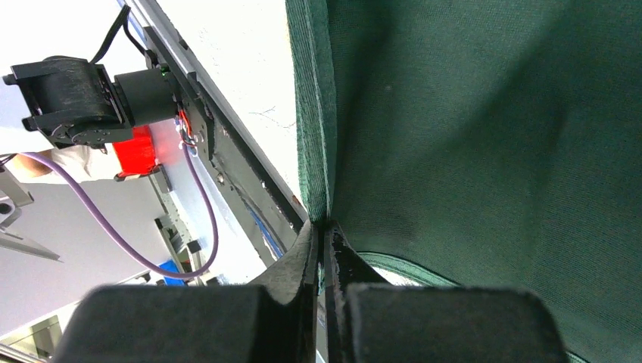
camera-to-surface at (227, 237) distance (m) = 0.500
depth of the surface at (618, 91) (m) = 0.082
closer: the surface at (446, 75) or the surface at (574, 147) = surface at (574, 147)
the surface at (176, 256)-the surface at (151, 61) closer to camera = surface at (151, 61)
range to the surface at (397, 46) (m) = 0.126
spatial distance the surface at (151, 61) to the surface at (397, 46) (m) = 0.407
the surface at (446, 75)–the surface at (618, 91) distance (m) = 0.049
